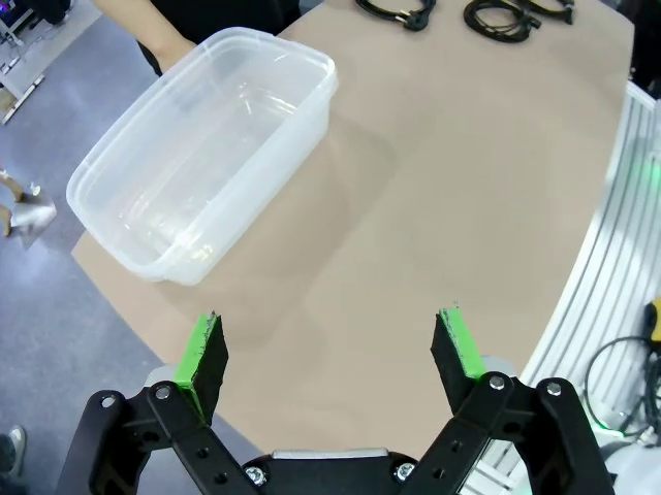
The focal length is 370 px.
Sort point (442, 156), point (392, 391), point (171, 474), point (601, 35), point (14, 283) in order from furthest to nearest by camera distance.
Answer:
1. point (14, 283)
2. point (171, 474)
3. point (601, 35)
4. point (442, 156)
5. point (392, 391)

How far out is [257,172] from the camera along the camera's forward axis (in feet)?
1.221

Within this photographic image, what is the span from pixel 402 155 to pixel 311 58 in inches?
6.85

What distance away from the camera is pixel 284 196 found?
0.474m

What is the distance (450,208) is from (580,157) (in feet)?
0.803

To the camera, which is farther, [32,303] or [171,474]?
[32,303]

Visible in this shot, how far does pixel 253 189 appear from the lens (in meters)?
0.400

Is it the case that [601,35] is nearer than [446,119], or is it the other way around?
[446,119]

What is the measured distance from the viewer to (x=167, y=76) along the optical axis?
428 mm

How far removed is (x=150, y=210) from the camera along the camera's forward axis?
18.62 inches

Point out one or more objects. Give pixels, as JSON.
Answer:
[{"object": "clear plastic container", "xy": [207, 155]}]

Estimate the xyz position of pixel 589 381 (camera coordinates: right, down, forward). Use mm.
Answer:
(425, 210, 486)

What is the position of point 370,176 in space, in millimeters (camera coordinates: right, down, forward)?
(51, -99, 474)

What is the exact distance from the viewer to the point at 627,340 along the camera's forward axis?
0.499 meters

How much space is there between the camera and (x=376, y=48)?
560 millimetres

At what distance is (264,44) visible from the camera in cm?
44.0

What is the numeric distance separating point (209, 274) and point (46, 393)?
5.119 feet

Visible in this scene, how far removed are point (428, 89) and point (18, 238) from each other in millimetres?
2191
